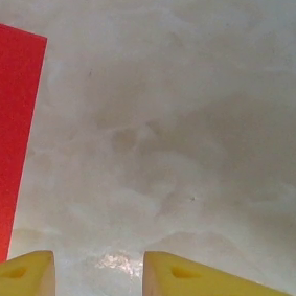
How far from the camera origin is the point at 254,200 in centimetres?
11.2

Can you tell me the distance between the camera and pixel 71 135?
0.14 metres

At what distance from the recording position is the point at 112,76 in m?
0.12

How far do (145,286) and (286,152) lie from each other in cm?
4.8

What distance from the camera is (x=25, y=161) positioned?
0.15m

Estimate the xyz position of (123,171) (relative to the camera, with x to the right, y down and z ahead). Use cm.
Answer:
(-0.8, 0.7, 12.9)

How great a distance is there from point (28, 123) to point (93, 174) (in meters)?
0.03

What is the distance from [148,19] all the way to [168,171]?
0.145 ft

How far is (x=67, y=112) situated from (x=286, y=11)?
2.85 inches

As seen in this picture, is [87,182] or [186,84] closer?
[186,84]

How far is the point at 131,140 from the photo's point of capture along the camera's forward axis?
12.6 cm

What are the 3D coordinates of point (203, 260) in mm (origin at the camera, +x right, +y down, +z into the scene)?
(15, 32, 122)

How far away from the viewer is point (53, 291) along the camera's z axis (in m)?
0.09

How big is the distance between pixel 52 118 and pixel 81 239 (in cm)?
4.2

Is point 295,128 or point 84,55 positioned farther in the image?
point 84,55

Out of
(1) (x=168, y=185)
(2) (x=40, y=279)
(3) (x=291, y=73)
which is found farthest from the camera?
(1) (x=168, y=185)

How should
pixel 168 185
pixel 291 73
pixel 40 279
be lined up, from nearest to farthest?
pixel 40 279 < pixel 291 73 < pixel 168 185

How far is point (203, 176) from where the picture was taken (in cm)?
11.8

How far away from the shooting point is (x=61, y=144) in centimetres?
13.9

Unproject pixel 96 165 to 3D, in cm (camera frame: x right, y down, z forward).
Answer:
(-1.7, 0.6, 13.4)

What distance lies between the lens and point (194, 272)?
0.08 metres
